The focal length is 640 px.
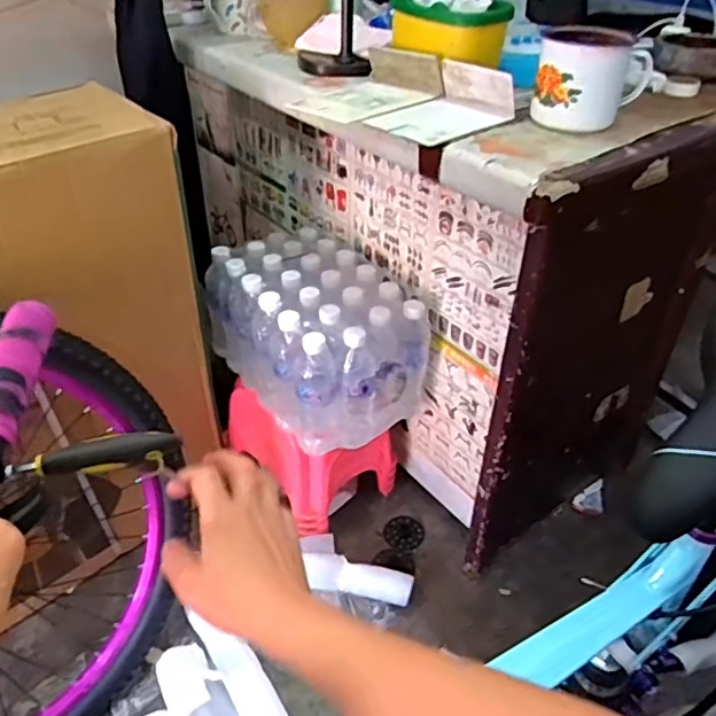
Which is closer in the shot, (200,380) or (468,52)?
(468,52)

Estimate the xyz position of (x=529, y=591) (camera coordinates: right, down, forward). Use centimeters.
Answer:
(30.7, 41.8, 114.2)

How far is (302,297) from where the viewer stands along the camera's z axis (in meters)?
0.998

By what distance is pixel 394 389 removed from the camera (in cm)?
104.0

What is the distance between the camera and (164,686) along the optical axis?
3.034 ft

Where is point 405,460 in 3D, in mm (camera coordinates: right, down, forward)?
(97, 209, 1298)

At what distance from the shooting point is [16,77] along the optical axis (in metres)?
1.304

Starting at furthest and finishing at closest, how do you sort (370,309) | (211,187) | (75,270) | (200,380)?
(211,187) > (200,380) > (370,309) > (75,270)

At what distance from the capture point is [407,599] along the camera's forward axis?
42.35 inches

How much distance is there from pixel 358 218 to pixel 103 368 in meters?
0.503

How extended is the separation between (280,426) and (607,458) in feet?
2.194

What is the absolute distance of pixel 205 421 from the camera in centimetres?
113.4

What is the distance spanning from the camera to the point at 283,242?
1.112 m

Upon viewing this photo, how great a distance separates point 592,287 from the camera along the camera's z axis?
106.4 cm

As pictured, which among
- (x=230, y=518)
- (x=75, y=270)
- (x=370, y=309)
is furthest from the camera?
(x=370, y=309)

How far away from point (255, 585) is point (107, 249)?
603 millimetres

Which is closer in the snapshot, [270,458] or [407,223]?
[407,223]

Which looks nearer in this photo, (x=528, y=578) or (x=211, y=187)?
(x=528, y=578)

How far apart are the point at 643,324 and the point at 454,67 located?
0.583 m

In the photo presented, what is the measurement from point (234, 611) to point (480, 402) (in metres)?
0.671

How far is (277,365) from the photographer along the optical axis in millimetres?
973

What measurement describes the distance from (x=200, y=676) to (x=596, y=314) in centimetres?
84.9

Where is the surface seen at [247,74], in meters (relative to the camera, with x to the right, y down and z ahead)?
(-0.171, -0.437, 0.983)
